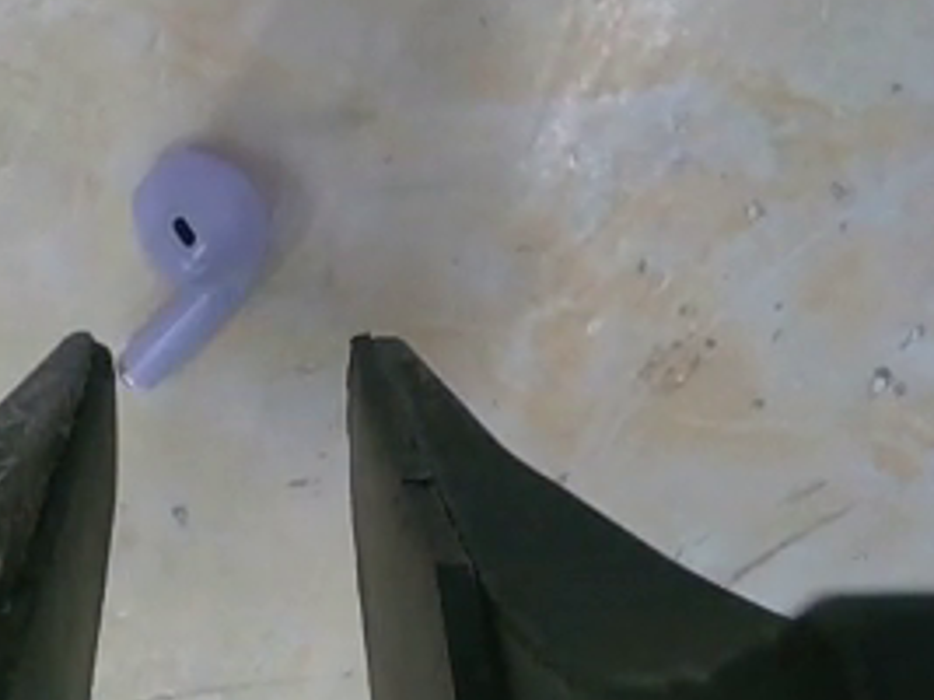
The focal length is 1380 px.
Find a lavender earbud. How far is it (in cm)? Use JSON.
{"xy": [197, 211], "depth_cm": 16.7}
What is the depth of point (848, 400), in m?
0.173
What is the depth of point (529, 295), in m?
0.171
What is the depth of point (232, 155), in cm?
16.7
